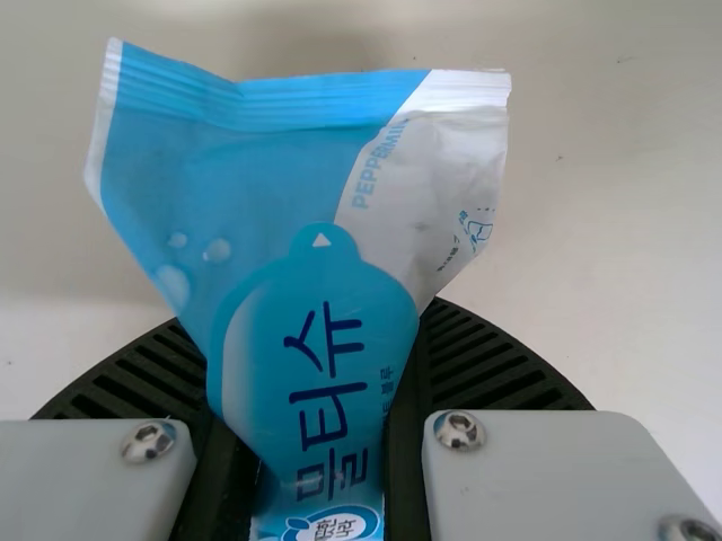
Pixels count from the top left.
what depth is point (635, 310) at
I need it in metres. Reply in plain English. From the viewpoint of this photo, point (635, 310) is 0.184 m away.
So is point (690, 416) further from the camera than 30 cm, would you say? no
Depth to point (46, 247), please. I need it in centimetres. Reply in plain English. Measured from the camera, point (46, 247) is 12.4 cm away.
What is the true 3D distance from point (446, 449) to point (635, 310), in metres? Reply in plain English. Straight-line distance, point (446, 449) to point (635, 310): 0.158 m.
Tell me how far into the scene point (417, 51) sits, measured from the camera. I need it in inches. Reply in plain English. From the lens, point (417, 51) is about 5.6 in away.
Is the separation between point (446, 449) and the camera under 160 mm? yes
